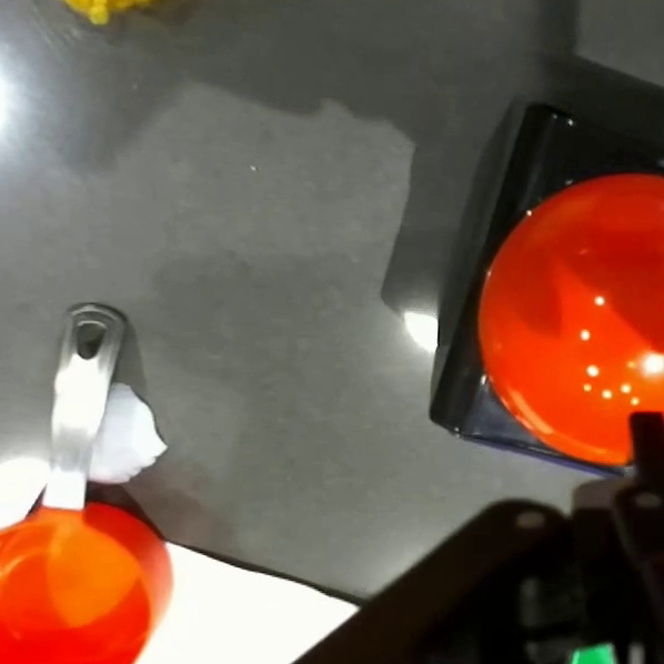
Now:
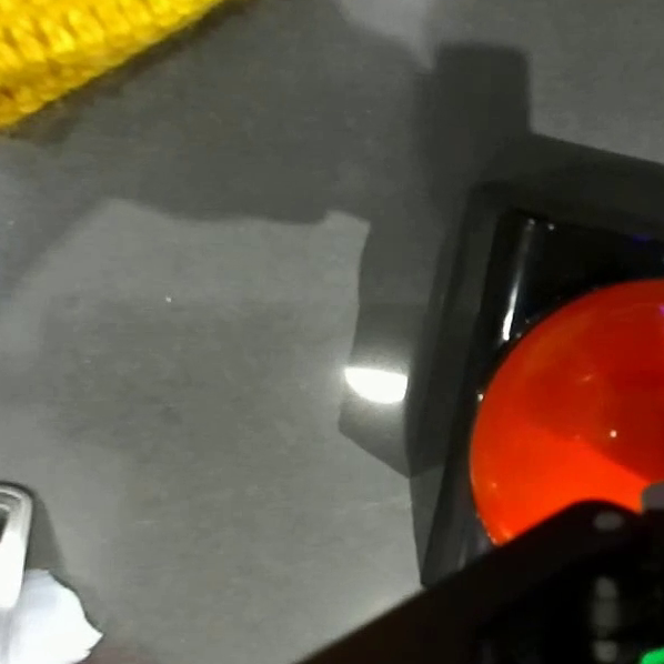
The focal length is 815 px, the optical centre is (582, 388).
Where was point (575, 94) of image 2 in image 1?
[618, 30]
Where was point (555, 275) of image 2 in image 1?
[570, 167]
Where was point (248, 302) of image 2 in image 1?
[317, 179]
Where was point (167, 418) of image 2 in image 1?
[240, 270]
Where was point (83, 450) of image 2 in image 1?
[170, 287]
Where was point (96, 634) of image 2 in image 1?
[162, 446]
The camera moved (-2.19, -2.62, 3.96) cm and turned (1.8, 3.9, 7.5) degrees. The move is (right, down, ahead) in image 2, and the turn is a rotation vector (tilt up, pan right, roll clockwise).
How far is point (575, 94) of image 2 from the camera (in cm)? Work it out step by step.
Same point in image 1: (618, 30)
Lens distortion: small
Without the rotation = (618, 30) rotated by (-1.8, -3.9, -7.5) degrees = (518, 62)
Disparity in x = 518 - 575 = -57 px
Pixels from centre = 518 - 582 = -64 px
Depth = (focal length * move right - pixels from centre * move ahead) / disparity = (815 * (-2.19) - (-64) * 3.96) / (-57) = (-1784.85 - (-253.44)) / (-57) = -1531.41 / (-57) = 26.9 cm
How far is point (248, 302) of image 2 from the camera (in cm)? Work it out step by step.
Same point in image 1: (317, 179)
Lens distortion: small
Without the rotation = (317, 179) rotated by (-1.8, -3.9, -7.5) degrees = (232, 242)
Disparity in y = 242 - 302 = -60 px
Pixels from centre = 242 - 388 = -146 px
Depth = (focal length * move down - pixels from centre * move ahead) / disparity = (815 * (-2.62) - (-146) * 3.96) / (-60) = (-2135.3 - (-578.16)) / (-60) = -1557.14 / (-60) = 26.0 cm
